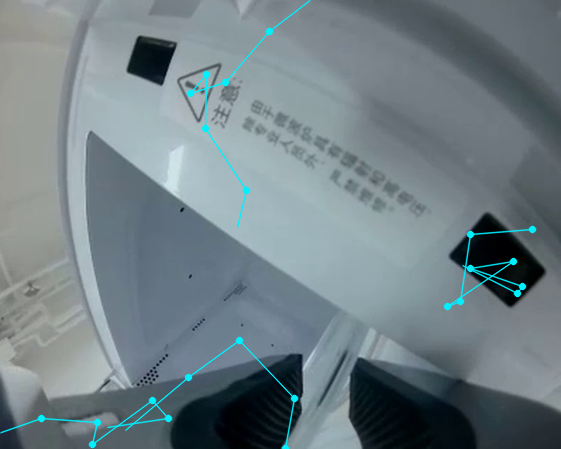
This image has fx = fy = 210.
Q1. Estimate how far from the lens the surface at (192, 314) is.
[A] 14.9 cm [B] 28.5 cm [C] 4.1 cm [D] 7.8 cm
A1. [B]

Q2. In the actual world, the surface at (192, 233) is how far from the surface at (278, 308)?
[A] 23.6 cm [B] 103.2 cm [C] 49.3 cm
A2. [A]

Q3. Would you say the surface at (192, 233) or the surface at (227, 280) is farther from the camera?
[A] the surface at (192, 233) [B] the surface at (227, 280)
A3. [B]

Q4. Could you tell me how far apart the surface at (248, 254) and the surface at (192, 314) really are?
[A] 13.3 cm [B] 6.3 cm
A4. [A]

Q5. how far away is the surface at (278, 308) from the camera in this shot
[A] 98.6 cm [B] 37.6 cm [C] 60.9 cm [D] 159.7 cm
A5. [B]

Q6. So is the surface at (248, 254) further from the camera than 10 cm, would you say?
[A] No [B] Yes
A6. [B]

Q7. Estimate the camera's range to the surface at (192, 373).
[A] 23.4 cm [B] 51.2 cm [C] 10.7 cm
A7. [A]

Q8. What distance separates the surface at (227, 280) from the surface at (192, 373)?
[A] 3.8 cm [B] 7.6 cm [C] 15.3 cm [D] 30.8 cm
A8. [C]

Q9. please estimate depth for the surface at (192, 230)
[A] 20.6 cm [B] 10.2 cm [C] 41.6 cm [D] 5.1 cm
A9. [A]

